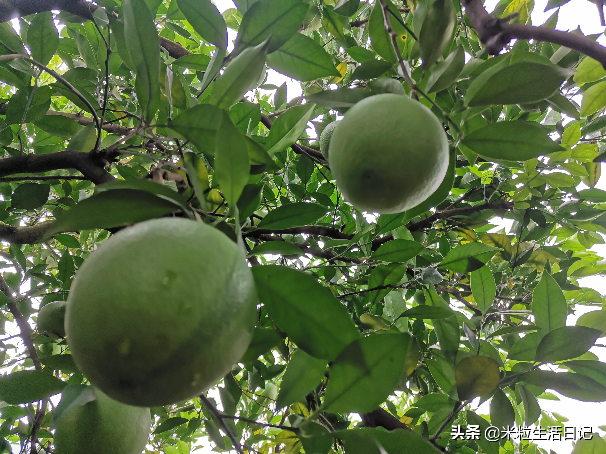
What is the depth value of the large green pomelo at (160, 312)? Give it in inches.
7.6 in
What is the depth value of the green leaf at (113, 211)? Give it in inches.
8.9 in
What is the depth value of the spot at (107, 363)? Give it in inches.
7.7 in
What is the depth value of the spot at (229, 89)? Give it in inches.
10.9 in
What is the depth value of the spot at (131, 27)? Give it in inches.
10.2 in
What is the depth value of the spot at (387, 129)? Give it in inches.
10.5 in
